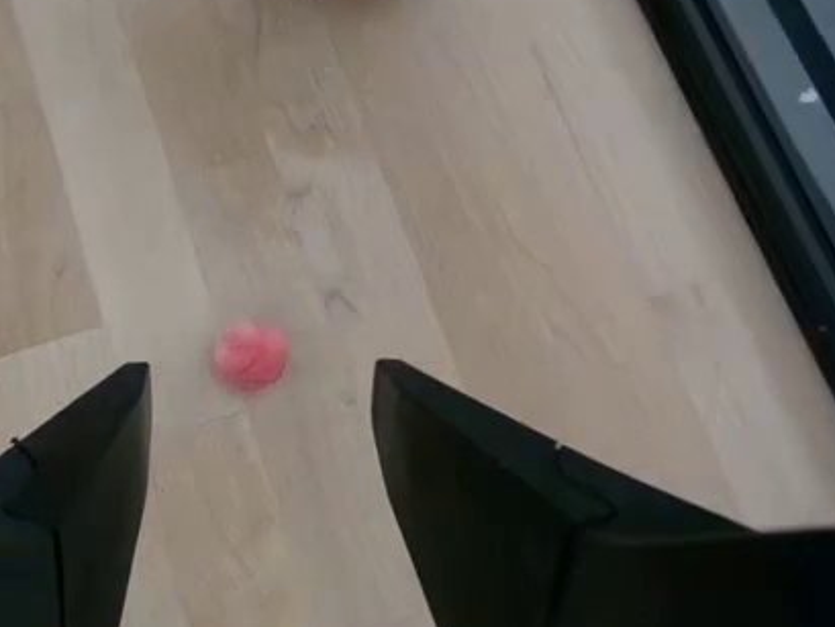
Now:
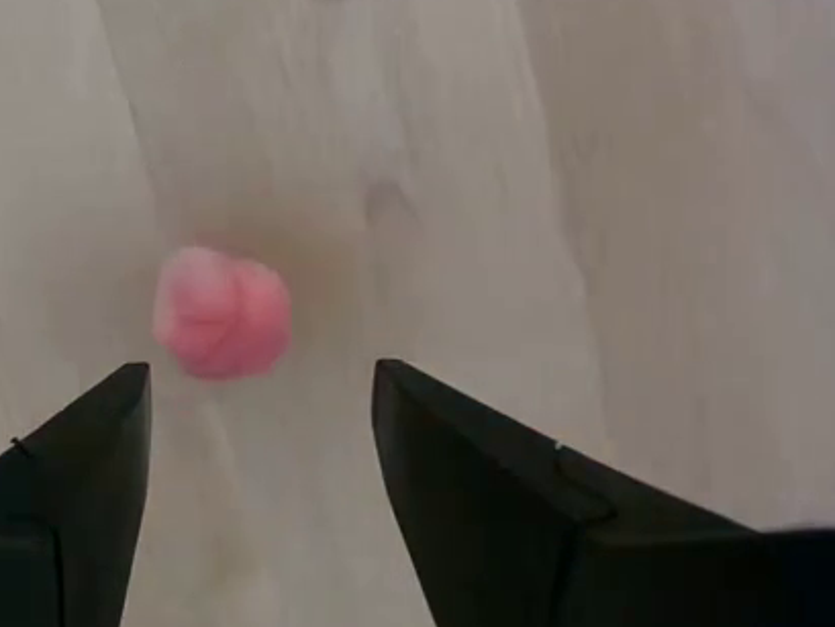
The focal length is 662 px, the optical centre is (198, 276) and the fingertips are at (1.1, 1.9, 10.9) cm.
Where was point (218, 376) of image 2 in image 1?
[249, 388]
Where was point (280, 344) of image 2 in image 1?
[285, 365]
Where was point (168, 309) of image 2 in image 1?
[224, 342]
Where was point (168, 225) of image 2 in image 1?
[218, 315]
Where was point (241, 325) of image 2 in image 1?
[264, 352]
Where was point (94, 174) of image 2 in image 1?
[177, 288]
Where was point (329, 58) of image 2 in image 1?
[299, 226]
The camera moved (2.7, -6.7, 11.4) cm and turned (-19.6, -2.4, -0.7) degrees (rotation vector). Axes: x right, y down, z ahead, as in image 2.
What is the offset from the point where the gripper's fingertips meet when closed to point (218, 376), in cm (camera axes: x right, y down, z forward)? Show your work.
Same point in image 1: (249, 388)
Lens distortion: small
Without the rotation = (249, 388) rotated by (19.6, 2.4, 0.7) degrees = (277, 160)
Parallax in y = 160 − 376 = -216 px
Pixels from centre = 160 − 276 = -116 px
Depth = (focal length × move down − pixels from centre × move ahead) ÷ parallax = (662 × (-6.7) − (-116) × 11.4) ÷ (-216) = (-4435.4 − (-1322.4)) ÷ (-216) = -3113 ÷ (-216) = 14.4 cm
Right of the camera = (x − centre x) × depth ÷ focal length = (218 − 198) × 14.4 ÷ 662 = 0.4 cm
Down from the camera = (y − centre y) × depth ÷ focal length = (376 − 276) × 14.4 ÷ 662 = 2.2 cm
From the fingertips = (right, down, depth) − fingertips = (0.4, 2.2, 14.4) − (1.1, 1.9, 10.9) = (-0.7, 0.3, 3.5) cm
Would the fingertips close on that exact spot? no
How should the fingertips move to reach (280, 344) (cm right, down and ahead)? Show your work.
Same point in image 1: (285, 365)
Lens distortion: small
Without the rotation = (285, 365) rotated by (19.6, 2.4, 0.7) degrees = (315, 137)
Parallax in y = 137 − 344 = -207 px
Pixels from centre = 137 − 276 = -139 px
Depth = (focal length × move down − pixels from centre × move ahead) ÷ parallax = (662 × (-6.7) − (-139) × 11.4) ÷ (-207) = (-4435.4 − (-1584.6)) ÷ (-207) = -2850.8 ÷ (-207) = 13.8 cm
Right of the camera = (x − centre x) × depth ÷ focal length = (280 − 198) × 13.8 ÷ 662 = 1.7 cm
Down from the camera = (y − centre y) × depth ÷ focal length = (344 − 276) × 13.8 ÷ 662 = 1.4 cm
From the fingertips = (right, down, depth) − fingertips = (1.7, 1.4, 13.8) − (1.1, 1.9, 10.9) = (0.6, -0.5, 2.9) cm
Would the fingertips close on that exact spot? no
